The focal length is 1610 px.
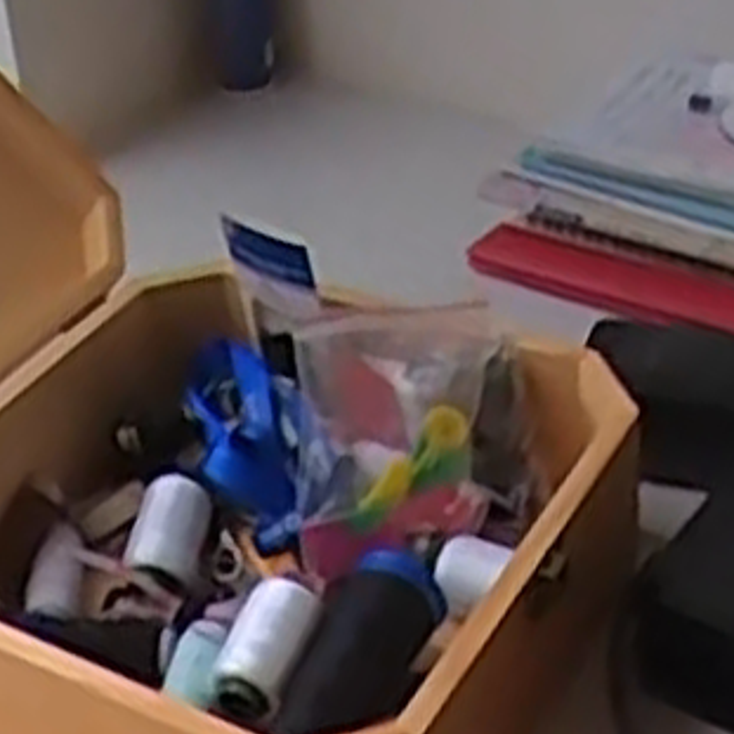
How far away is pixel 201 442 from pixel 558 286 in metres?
0.242

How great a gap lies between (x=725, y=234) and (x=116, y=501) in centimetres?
34.0

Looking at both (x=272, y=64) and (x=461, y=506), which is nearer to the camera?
(x=461, y=506)

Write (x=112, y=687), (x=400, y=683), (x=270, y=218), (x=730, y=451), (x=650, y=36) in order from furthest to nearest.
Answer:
(x=270, y=218)
(x=650, y=36)
(x=730, y=451)
(x=400, y=683)
(x=112, y=687)

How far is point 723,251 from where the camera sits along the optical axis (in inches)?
32.67

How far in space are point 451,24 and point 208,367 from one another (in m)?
0.343

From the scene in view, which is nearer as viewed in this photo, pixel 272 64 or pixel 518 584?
pixel 518 584

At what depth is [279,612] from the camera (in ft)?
2.018

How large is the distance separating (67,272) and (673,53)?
1.305 feet

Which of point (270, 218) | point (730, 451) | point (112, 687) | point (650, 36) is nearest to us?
point (112, 687)

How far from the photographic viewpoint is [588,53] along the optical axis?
0.920 metres

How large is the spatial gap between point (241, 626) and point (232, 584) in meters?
0.061

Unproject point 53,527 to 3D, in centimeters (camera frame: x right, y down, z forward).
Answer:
(-13.5, 6.9, 69.1)

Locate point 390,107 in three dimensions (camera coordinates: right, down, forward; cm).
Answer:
(1.6, -17.4, 107.9)

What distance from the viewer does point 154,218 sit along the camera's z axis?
1250mm

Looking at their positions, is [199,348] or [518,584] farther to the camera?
[199,348]

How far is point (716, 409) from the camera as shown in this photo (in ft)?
2.321

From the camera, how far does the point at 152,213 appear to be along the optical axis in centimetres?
124.6

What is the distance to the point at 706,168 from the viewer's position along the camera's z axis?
84.8cm

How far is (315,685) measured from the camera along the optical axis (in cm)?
61.1

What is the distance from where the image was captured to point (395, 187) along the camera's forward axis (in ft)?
3.745

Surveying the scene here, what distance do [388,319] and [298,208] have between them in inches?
22.02

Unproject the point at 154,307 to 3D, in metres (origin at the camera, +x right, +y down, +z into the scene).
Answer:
(-0.096, -0.026, 0.725)
